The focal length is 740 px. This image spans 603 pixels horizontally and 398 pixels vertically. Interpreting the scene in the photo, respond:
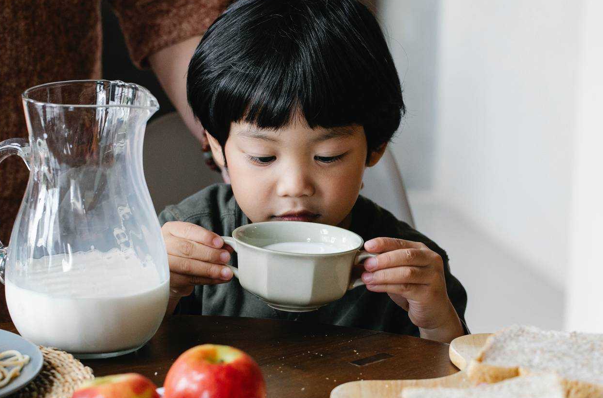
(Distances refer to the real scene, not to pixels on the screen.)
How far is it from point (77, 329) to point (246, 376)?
27 cm

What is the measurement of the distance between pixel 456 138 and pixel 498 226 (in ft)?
2.63

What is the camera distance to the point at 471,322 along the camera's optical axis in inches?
126

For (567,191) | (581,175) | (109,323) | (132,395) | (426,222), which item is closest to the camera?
(132,395)

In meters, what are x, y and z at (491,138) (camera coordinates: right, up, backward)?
(1.16, 0.37, -4.53)

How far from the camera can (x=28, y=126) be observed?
86 centimetres

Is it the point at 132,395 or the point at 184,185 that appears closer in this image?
the point at 132,395

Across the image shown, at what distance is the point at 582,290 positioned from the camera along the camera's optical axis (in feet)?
9.68

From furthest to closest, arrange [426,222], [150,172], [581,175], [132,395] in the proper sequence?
[426,222] → [581,175] → [150,172] → [132,395]

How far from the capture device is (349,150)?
3.94 feet

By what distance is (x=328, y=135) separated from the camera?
1.18 m

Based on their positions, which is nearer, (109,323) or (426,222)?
(109,323)

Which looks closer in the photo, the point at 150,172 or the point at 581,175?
the point at 150,172

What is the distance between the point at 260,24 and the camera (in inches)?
48.8

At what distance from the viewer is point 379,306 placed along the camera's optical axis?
4.51ft

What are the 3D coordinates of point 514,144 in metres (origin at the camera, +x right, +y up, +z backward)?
(1.23, 0.32, -4.27)

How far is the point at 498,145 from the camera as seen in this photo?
14.6 ft

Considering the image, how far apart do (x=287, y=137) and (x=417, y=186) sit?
4.20m

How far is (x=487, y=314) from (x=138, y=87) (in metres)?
2.67

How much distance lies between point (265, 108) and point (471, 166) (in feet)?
12.6

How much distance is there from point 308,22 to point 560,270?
2.98 meters

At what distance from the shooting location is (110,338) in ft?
2.87

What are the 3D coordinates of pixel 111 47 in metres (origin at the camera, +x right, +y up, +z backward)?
(-0.52, 0.41, -2.01)
